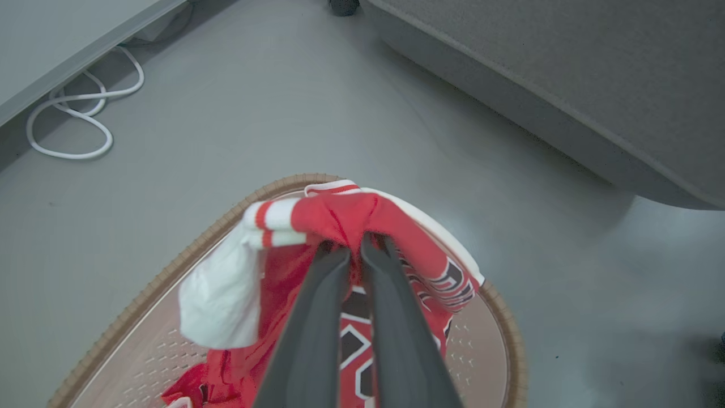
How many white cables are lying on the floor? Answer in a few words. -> One white cable
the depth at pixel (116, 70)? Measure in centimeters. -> approximately 43.9 cm
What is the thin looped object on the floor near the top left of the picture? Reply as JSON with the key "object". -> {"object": "white cable"}
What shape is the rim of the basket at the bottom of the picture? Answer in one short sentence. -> The rim is curved, like an oval.
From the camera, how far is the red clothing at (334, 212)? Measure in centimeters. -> approximately 8.7 cm
